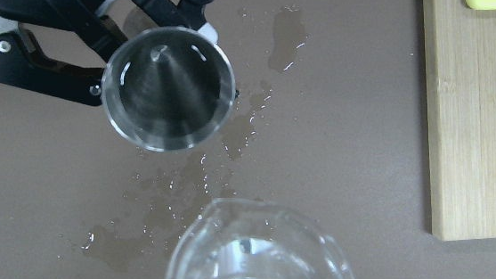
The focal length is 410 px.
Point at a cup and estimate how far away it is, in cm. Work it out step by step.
Location: (248, 250)
Edges: (174, 251), (341, 251)
Size in pixels = 341 − 174 = 167 px
Real size ≈ 15.8 cm
Depth = focal length × real size ÷ size in pixels = 410 × 15.8 ÷ 167 = 38.8 cm
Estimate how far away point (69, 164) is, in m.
0.38
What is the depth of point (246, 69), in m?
0.39
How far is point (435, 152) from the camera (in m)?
0.39
